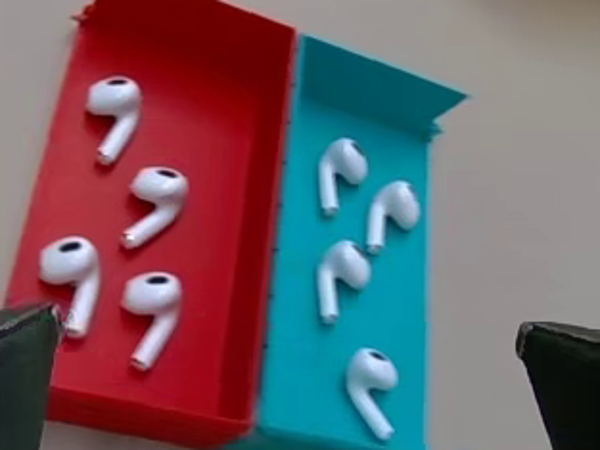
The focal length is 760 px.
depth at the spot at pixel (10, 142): 24.0 cm
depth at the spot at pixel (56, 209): 23.5 cm
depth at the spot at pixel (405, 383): 25.8 cm
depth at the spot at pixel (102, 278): 23.0 cm
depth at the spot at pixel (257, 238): 24.5 cm
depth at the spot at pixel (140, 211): 24.7 cm
